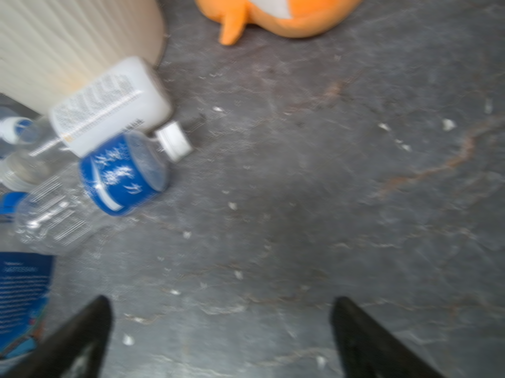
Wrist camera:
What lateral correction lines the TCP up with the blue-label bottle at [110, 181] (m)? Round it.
Left 0.09 m.

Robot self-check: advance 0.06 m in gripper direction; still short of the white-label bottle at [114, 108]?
Yes.

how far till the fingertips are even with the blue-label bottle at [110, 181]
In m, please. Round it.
Around 0.10 m.

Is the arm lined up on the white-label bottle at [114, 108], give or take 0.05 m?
No.

